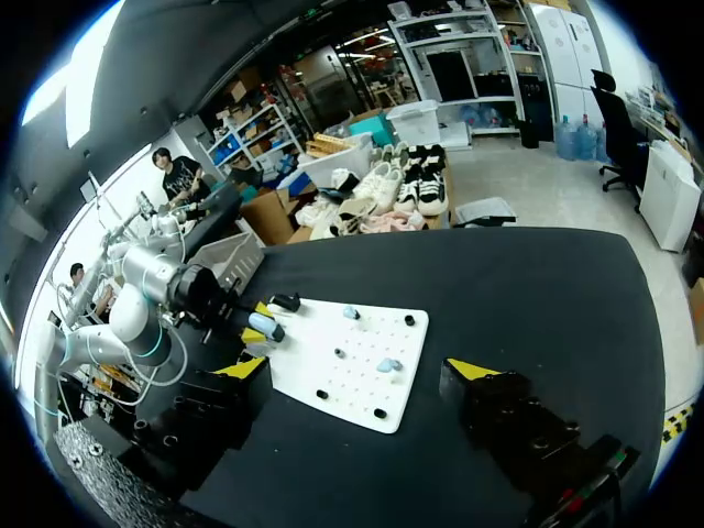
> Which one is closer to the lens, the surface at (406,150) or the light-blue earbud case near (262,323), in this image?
light-blue earbud case near (262,323)
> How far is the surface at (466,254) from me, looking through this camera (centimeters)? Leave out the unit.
33.0
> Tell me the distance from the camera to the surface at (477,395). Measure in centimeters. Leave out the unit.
6.5
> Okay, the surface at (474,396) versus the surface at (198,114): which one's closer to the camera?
surface at (474,396)
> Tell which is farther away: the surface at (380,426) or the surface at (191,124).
surface at (191,124)
